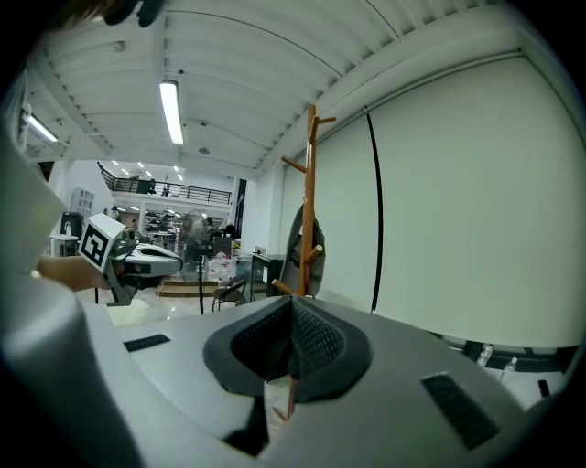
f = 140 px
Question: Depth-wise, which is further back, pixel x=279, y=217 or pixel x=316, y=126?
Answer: pixel x=279, y=217

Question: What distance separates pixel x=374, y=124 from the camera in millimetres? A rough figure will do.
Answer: 1000 mm

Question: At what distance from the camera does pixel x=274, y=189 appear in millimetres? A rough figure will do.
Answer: 2453 mm

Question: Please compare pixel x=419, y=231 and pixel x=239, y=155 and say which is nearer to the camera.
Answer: pixel x=419, y=231

